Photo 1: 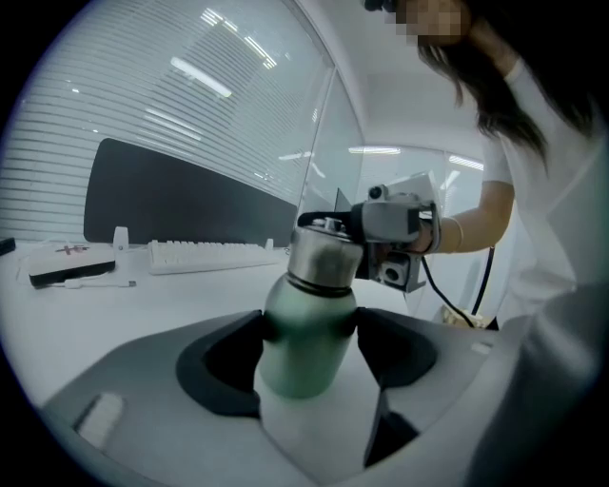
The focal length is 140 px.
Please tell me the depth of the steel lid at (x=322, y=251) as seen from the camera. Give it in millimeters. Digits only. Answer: 66
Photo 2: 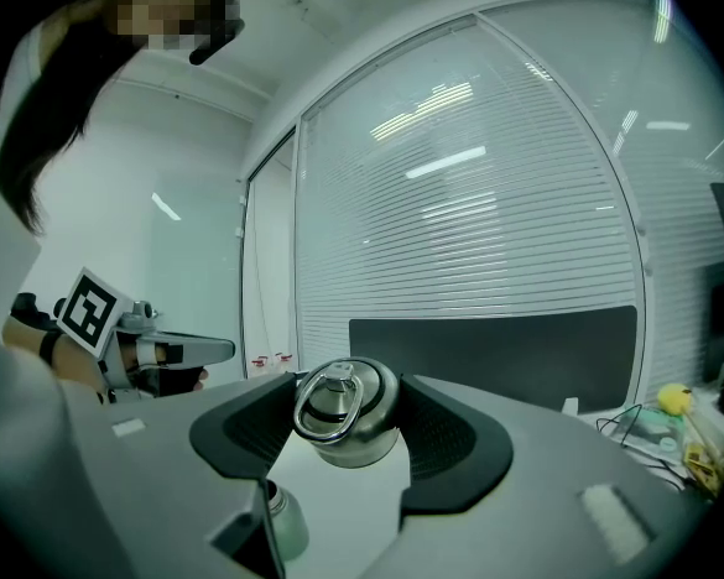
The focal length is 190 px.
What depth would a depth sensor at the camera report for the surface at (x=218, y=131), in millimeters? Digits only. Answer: 1223
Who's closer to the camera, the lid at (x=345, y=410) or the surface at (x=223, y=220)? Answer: lid at (x=345, y=410)
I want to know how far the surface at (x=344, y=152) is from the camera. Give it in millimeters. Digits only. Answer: 740
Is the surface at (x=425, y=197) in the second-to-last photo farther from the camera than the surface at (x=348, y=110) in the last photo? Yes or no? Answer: No
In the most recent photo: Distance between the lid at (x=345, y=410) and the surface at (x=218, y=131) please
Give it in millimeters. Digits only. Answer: 2479
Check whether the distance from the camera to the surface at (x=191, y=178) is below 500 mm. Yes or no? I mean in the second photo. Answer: No
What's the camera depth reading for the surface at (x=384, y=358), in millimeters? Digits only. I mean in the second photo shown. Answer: 558
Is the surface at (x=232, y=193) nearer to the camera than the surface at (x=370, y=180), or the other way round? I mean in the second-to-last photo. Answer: surface at (x=232, y=193)
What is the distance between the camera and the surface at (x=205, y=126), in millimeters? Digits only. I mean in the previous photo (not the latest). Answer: 313
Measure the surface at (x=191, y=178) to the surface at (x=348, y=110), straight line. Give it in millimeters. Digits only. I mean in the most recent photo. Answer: 1472
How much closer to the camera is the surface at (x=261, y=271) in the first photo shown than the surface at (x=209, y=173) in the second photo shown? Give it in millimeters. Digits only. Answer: 855
